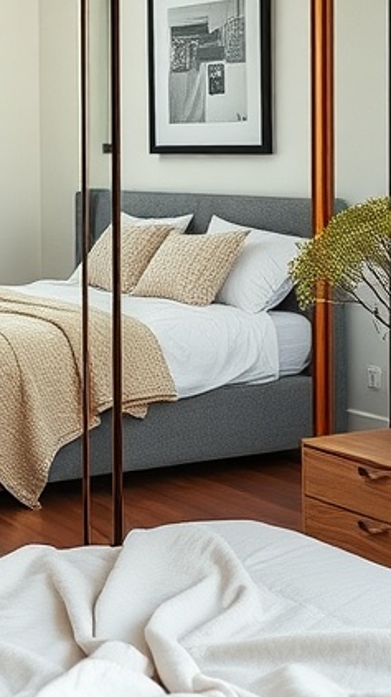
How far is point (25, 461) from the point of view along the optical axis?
4046 millimetres

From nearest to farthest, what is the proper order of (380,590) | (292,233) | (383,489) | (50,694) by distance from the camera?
1. (50,694)
2. (380,590)
3. (383,489)
4. (292,233)

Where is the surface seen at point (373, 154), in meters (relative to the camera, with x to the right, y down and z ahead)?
(0.46, -0.50, 3.73)

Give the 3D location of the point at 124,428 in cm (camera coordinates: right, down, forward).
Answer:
(-19, 21, 402)

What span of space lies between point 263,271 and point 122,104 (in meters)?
0.59

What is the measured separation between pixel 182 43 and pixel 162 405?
971 mm

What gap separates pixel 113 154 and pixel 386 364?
0.92 m

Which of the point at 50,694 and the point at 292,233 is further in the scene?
the point at 292,233

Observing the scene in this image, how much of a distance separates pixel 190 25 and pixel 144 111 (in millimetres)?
263

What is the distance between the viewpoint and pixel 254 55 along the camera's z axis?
3758mm

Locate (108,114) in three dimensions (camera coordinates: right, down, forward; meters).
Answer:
(-0.24, -0.63, 3.92)

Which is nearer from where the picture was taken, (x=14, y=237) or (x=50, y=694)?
(x=50, y=694)

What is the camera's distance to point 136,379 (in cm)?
399

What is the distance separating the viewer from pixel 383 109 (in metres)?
3.68

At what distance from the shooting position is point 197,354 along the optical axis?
3914mm

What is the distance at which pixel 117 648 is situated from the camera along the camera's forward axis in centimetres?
194

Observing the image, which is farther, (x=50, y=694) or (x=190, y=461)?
(x=190, y=461)

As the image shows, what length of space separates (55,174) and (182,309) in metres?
0.51

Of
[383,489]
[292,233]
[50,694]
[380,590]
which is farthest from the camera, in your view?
[292,233]

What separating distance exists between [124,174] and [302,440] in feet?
2.91

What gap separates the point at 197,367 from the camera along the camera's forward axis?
3.92 metres

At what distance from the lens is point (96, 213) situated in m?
3.95

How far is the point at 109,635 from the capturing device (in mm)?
2067
